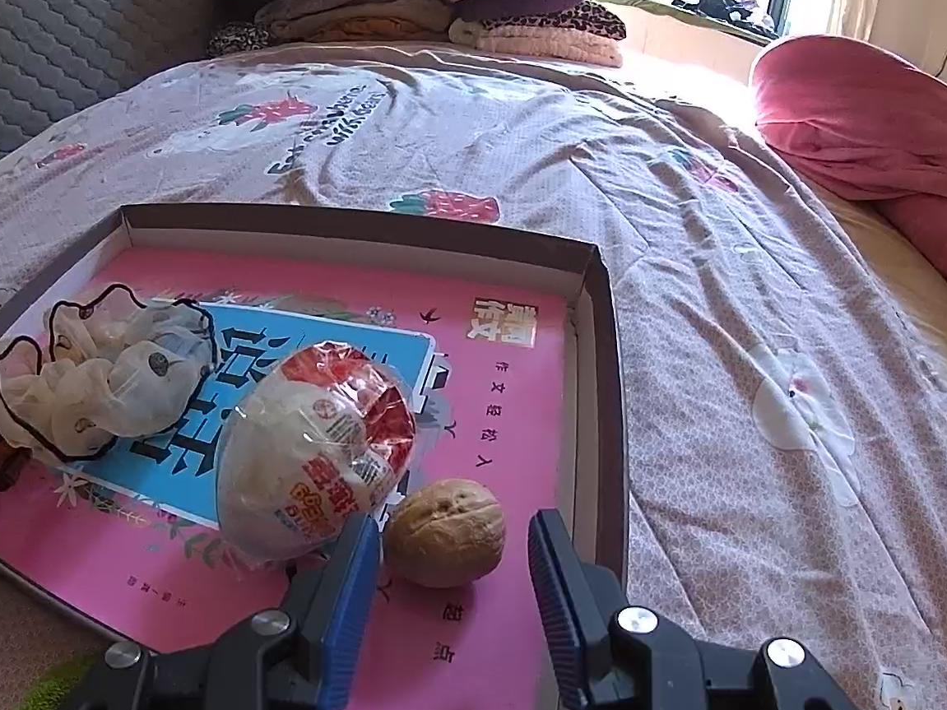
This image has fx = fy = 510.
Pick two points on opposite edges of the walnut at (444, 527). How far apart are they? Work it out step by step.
True size ≈ 3.0 cm
Endpoints: (441, 480), (448, 588)
Size in the image = √((448 − 441)² + (588 − 480)²) = 108 px
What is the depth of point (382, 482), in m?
0.137
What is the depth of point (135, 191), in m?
0.332
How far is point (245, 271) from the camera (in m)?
0.258
